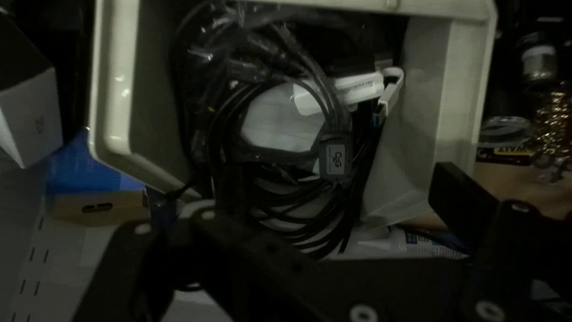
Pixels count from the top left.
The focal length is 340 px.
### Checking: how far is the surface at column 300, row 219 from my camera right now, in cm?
Its depth is about 39.0 cm.

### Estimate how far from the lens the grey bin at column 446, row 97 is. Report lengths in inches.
Depth: 8.0 in.

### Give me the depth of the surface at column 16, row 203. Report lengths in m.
Its depth is about 0.422 m.

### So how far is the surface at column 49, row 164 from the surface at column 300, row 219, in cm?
Around 29.8 cm.

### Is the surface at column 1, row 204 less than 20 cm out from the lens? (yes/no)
no

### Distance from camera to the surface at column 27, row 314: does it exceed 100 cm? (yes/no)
no

